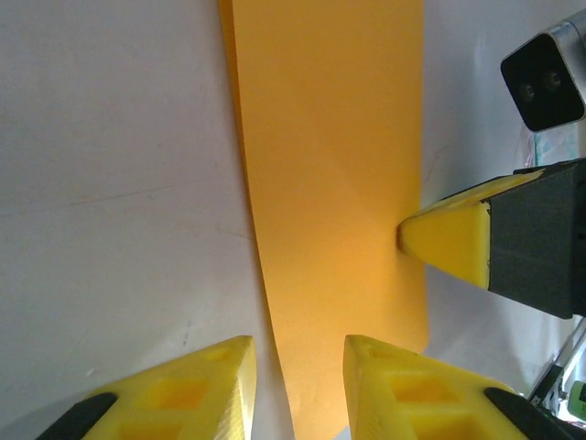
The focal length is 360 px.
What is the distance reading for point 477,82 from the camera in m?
0.20

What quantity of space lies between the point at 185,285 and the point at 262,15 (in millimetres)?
83

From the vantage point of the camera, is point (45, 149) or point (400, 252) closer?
point (45, 149)

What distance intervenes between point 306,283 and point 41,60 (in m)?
0.10

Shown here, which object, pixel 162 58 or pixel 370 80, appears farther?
pixel 370 80

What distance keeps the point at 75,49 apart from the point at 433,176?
0.528 ft

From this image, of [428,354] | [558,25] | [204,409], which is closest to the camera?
[204,409]

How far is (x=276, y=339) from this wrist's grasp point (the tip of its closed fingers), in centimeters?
3.6

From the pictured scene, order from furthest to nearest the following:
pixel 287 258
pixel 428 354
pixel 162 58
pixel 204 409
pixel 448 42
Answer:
1. pixel 428 354
2. pixel 448 42
3. pixel 287 258
4. pixel 162 58
5. pixel 204 409

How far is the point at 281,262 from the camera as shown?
12.5 centimetres

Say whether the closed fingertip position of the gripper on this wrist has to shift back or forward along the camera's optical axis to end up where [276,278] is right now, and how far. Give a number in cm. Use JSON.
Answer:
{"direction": "forward", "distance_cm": 3.1}

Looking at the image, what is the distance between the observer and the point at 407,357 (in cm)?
7.6

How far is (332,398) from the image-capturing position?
0.15m

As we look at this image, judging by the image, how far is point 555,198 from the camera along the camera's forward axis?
0.449ft

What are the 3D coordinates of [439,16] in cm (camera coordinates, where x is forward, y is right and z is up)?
(16.9, 6.9, 9.6)

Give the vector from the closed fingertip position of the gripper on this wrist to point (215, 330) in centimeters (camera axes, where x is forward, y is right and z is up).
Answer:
(1.8, -2.6, 0.1)

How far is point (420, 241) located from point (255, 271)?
81mm

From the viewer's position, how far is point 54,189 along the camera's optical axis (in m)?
0.08

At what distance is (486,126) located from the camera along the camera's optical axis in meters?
0.22

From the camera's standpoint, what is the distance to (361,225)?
15.1cm

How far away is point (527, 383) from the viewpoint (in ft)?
1.18

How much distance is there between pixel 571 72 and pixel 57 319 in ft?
0.68

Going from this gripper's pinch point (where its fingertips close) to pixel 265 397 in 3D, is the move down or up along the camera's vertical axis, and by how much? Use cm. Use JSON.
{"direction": "down", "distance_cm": 2.9}

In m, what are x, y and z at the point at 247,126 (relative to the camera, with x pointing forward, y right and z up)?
(0.109, -0.014, 0.028)

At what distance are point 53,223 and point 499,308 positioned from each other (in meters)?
0.30

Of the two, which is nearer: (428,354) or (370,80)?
(370,80)

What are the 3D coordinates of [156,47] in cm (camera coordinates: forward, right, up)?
(8.9, -3.4, 4.3)
